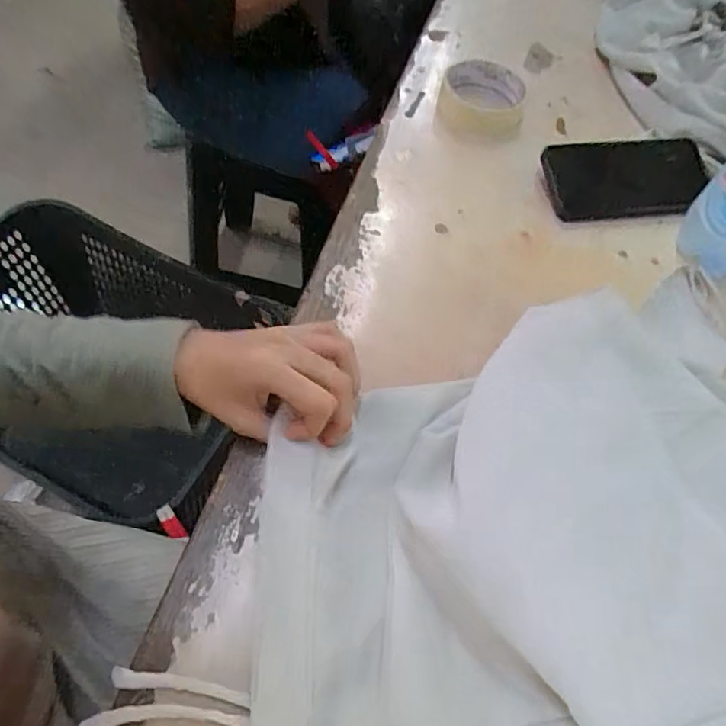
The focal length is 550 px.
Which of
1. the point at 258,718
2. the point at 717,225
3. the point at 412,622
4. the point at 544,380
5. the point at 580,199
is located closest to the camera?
the point at 258,718

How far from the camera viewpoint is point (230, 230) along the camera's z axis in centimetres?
149.7

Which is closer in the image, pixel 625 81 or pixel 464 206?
pixel 464 206

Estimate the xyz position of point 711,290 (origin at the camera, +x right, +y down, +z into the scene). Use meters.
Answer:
(0.288, -0.058, 0.465)

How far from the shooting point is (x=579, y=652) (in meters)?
0.280

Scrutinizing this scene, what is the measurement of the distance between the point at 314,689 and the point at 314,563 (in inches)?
2.57

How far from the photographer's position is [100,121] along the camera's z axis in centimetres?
179.5

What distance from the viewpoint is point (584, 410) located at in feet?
1.153

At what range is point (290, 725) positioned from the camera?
267mm

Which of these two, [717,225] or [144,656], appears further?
[717,225]

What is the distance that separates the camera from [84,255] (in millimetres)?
1011

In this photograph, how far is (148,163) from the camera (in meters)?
1.802

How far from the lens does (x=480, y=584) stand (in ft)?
1.003

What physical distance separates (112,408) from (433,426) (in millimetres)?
218

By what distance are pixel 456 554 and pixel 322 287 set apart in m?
0.228

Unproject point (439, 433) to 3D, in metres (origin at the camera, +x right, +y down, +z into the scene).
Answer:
(0.049, 0.047, 0.354)

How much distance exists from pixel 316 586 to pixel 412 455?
0.099 m

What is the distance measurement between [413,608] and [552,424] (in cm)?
14.3

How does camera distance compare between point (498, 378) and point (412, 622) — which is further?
point (498, 378)

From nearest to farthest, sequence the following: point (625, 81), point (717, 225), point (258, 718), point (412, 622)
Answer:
point (258, 718) < point (412, 622) < point (717, 225) < point (625, 81)

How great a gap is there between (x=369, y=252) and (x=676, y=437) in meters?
0.265

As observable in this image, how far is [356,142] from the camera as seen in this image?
0.640 meters

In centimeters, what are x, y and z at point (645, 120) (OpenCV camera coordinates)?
(28.2, -24.1, 57.3)
